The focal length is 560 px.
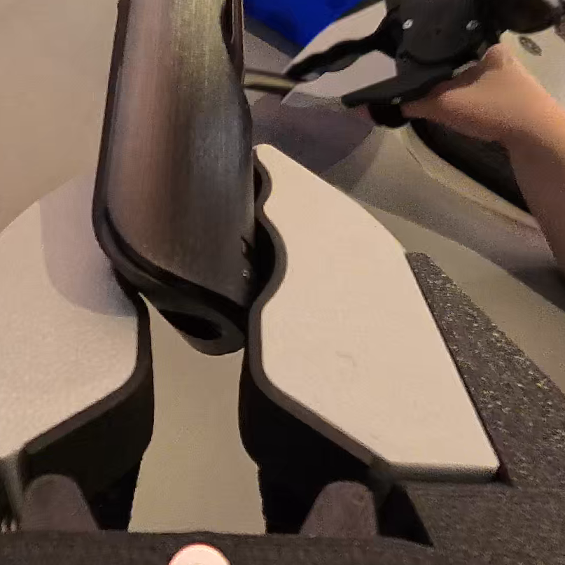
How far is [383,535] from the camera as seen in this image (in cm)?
7.3

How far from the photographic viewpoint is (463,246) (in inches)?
19.15

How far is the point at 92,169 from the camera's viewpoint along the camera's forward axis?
35.1cm

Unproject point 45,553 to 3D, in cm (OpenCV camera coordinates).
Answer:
(-2.2, 2.4, 5.3)

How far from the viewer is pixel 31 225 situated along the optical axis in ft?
0.305

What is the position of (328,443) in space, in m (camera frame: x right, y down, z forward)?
(0.004, 0.018, 0.071)

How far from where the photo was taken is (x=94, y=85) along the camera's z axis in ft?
1.250

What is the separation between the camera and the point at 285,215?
0.104 m

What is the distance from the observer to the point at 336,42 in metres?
0.399

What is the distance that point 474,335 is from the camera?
3.41 inches

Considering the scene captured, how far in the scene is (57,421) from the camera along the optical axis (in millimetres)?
67
